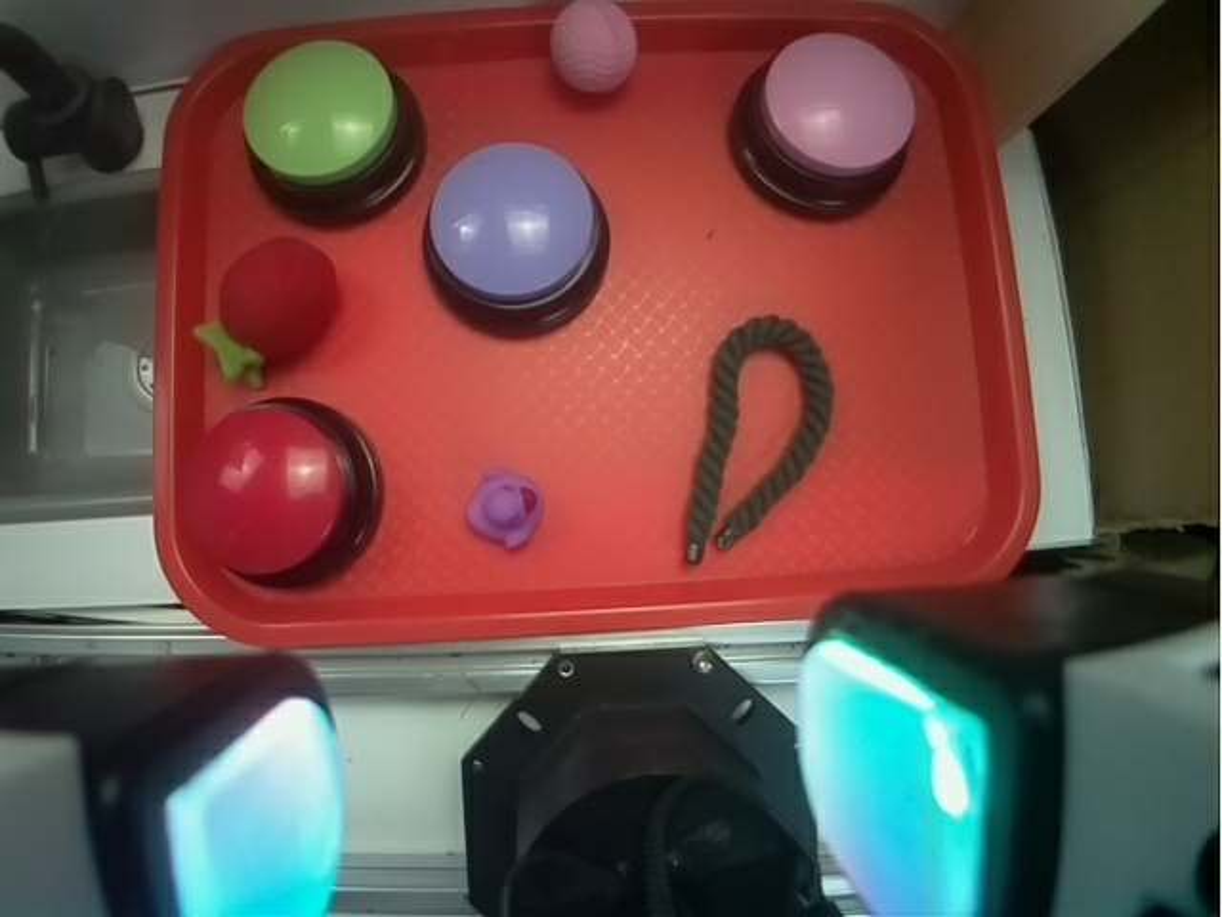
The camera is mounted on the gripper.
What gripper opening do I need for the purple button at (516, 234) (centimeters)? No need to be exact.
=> 7 cm.
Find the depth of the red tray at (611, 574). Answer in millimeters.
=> 288 mm.
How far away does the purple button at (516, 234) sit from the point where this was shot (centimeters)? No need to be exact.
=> 26 cm.
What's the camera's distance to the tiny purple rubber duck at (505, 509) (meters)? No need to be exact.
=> 0.27 m.
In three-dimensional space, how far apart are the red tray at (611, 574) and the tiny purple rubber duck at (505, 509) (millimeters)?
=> 59 mm.
